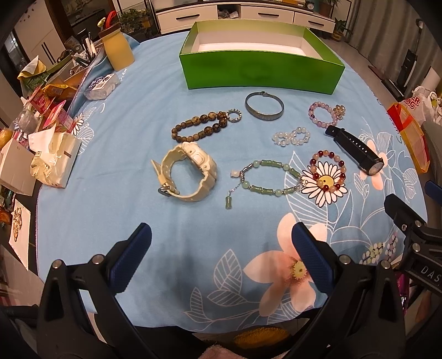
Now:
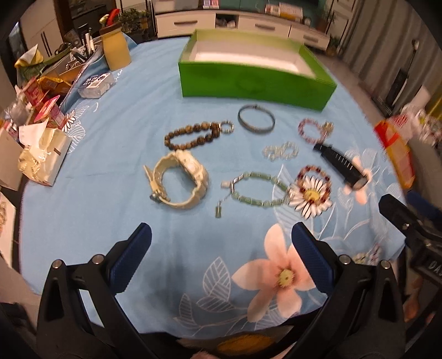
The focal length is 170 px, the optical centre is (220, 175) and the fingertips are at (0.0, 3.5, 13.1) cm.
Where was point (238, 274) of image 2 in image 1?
[250, 267]
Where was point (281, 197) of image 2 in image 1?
[293, 184]
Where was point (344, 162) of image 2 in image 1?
[357, 146]
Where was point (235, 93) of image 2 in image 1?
[241, 81]
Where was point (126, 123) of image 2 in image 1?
[133, 120]
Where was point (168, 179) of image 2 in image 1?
[177, 172]
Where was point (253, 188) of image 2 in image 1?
[263, 177]
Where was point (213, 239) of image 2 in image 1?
[223, 230]
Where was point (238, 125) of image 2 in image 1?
[246, 113]
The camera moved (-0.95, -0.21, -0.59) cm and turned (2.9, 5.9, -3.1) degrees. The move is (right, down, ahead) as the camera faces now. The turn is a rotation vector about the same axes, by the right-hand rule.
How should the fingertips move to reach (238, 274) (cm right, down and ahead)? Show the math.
Match in image 1: (250, 267)
Lens distortion: significant, but it mostly cancels in the depth
Corrected for the turn = (250, 267) rotated by (-2.9, -5.9, 3.1) degrees = (228, 278)
Disparity in x = 228 - 238 = -10 px
Pixels from centre = 228 - 220 = 8 px
Depth = (focal length × move right - pixels from centre × move ahead) / disparity = (170 × (-0.95) - 8 × (-0.59)) / (-10) = (-161.5 - (-4.72)) / (-10) = -156.78 / (-10) = 15.7 cm
Right of the camera ≈ 1.9 cm
Down from the camera ≈ 10.6 cm
From the fingertips = (right, down, depth) - fingertips = (1.9, 10.6, 15.7) - (0.0, 3.5, 13.1) = (1.9, 7.1, 2.6) cm
Would closing now pinch that exact spot? no
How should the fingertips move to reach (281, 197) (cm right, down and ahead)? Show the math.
Match in image 1: (293, 184)
Lens distortion: small
Corrected for the turn = (293, 184) rotated by (-2.9, -5.9, 3.1) degrees = (273, 196)
Disparity in x = 273 - 281 = -8 px, too small to triangulate
Depth ≈ 19.9 cm
Right of the camera ≈ 7.4 cm
Down from the camera ≈ 2.7 cm
From the fingertips = (right, down, depth) - fingertips = (7.4, 2.7, 19.9) - (0.0, 3.5, 13.1) = (7.4, -0.8, 6.8) cm
Would closing now pinch that exact spot? no
